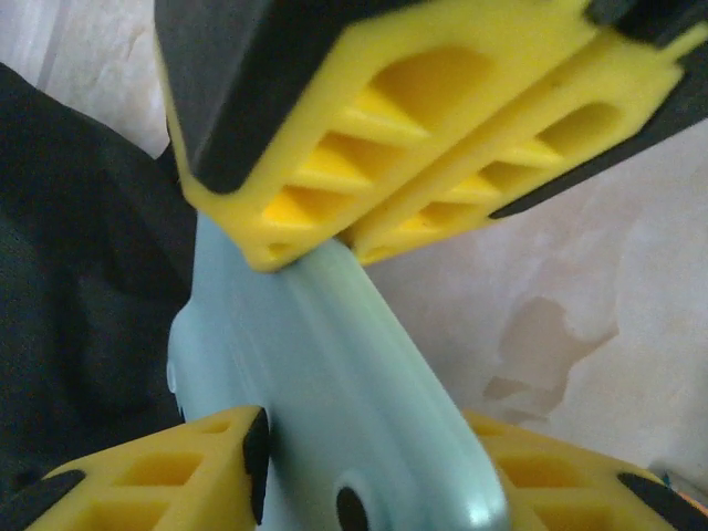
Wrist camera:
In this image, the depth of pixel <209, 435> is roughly 7.5cm.
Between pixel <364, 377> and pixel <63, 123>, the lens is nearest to pixel <364, 377>.
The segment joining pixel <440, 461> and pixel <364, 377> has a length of 1.5cm.
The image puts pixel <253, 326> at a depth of 9.5cm.
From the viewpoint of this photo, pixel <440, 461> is 5.3cm away.
